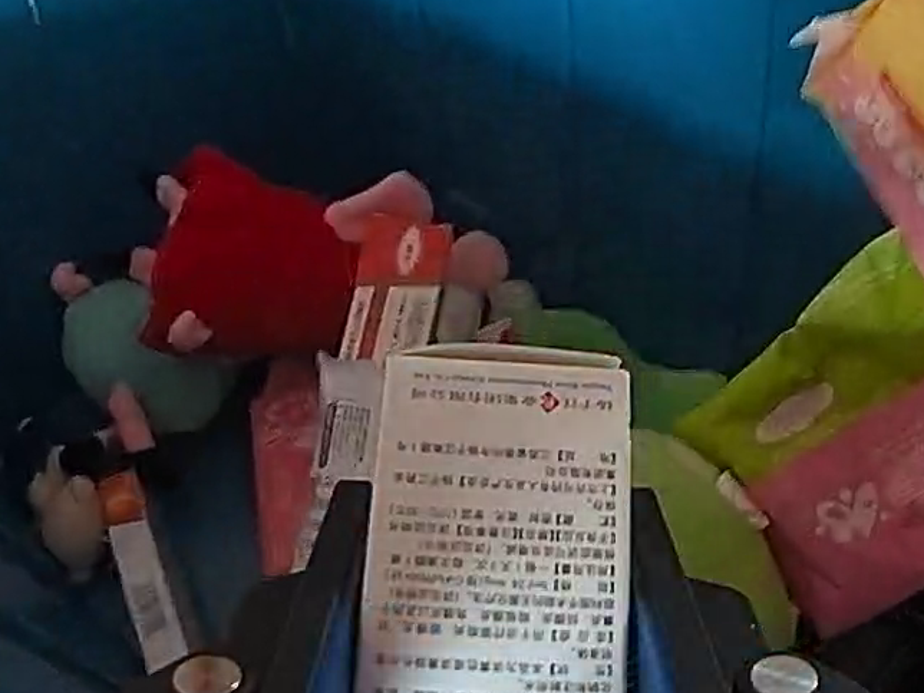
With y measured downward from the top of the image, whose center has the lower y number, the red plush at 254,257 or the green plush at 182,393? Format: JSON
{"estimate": "the red plush"}
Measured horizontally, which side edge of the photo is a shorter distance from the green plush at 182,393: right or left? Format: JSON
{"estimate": "left"}
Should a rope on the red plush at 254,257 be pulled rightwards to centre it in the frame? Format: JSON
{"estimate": "yes"}
